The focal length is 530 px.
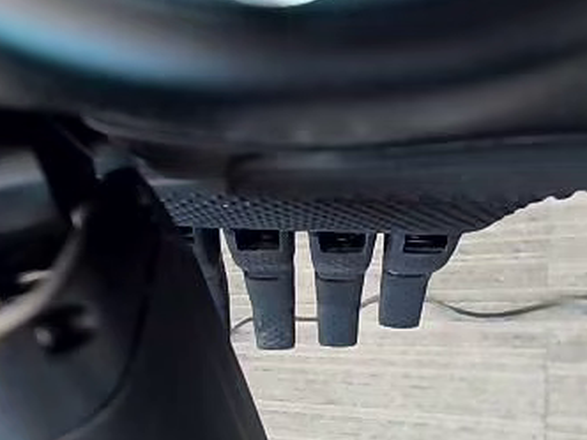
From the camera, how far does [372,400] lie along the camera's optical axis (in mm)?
700

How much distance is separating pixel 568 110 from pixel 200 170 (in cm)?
4.1

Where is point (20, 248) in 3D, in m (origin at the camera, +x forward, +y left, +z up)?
(0.049, 0.024, -0.003)

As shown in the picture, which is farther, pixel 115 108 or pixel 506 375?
pixel 506 375

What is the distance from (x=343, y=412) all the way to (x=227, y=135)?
0.718m

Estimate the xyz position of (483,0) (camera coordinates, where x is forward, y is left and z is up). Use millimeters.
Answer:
(51, -17, 20)

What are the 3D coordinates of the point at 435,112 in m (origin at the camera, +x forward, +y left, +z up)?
(0.059, -0.016, 0.012)

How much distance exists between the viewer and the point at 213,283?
0.125m

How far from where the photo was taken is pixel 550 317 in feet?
1.984

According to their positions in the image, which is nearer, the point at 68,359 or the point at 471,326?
the point at 68,359

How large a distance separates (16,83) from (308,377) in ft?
2.499

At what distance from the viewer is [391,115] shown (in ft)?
0.202

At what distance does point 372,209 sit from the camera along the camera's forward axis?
88mm

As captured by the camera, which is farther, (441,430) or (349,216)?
(441,430)

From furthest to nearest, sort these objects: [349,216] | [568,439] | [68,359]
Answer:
[568,439]
[349,216]
[68,359]

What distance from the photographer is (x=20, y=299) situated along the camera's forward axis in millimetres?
46

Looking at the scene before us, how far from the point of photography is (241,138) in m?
0.064

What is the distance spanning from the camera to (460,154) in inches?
2.45

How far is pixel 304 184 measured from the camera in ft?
0.246

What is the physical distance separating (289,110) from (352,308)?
0.113 m

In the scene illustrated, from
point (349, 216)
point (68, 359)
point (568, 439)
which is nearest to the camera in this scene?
point (68, 359)

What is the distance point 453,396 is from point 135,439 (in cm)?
66.0

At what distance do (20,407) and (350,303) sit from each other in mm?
127
